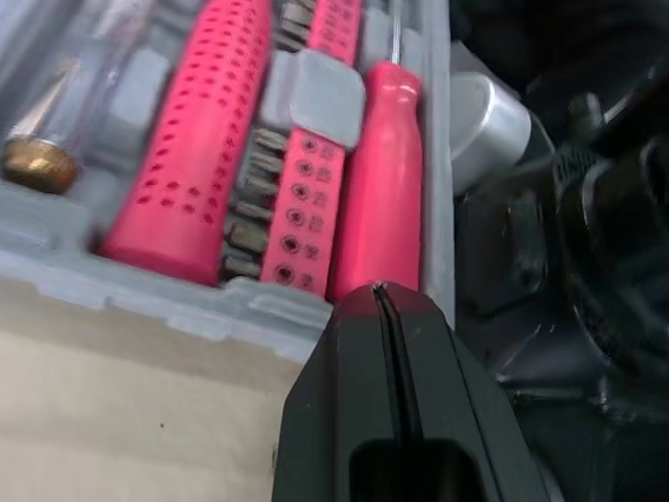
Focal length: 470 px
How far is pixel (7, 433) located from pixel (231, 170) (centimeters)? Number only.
6.6

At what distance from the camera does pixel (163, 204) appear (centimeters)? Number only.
9.7

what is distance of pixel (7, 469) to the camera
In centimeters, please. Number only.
7.9

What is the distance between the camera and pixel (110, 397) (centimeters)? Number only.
9.0

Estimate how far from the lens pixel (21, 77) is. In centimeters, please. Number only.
9.5

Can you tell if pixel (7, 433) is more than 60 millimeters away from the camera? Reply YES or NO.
YES.

